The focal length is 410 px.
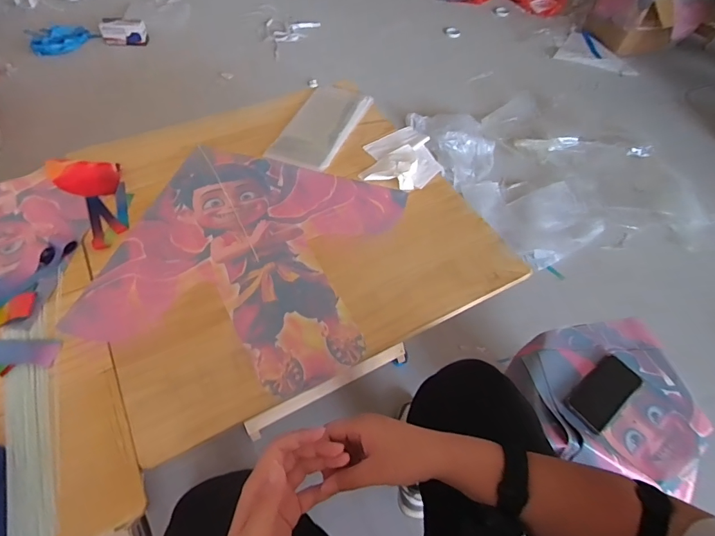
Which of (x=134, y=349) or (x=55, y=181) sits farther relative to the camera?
(x=55, y=181)

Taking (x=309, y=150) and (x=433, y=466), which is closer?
(x=433, y=466)

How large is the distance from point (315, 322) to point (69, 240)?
0.510 meters

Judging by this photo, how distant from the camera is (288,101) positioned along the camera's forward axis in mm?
1277

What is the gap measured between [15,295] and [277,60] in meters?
1.785

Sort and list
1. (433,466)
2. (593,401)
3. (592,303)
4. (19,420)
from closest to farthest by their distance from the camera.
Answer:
1. (433,466)
2. (19,420)
3. (593,401)
4. (592,303)

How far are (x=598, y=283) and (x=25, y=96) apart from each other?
259.7 centimetres

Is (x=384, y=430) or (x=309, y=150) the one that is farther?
(x=309, y=150)

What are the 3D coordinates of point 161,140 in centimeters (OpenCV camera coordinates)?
(-52.5, -34.1, 108.1)

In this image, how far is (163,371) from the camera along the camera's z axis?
2.198ft

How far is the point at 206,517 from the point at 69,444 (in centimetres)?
23.2

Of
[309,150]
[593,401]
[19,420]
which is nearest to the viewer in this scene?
[19,420]

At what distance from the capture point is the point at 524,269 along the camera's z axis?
0.844m

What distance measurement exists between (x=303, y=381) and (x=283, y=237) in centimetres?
30.8

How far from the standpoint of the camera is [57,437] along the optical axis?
594mm

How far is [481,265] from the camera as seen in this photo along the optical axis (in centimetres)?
80.8

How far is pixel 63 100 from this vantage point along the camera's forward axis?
201.3cm

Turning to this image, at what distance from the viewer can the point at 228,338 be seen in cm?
71.2

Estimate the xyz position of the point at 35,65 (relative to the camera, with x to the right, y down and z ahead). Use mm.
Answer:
(-1553, -978, 1921)

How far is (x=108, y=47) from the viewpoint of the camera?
6.924 ft

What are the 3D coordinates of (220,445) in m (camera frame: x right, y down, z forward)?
(-0.358, 0.459, 1.056)

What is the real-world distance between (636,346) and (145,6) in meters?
2.629

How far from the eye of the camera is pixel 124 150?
3.346ft
